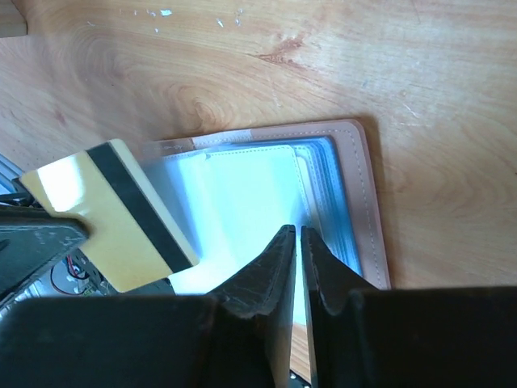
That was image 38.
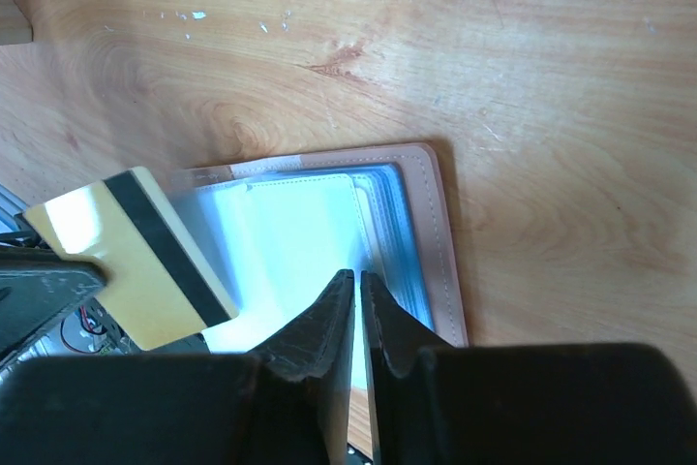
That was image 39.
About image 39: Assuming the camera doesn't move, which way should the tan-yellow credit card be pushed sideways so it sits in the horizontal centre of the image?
Right.
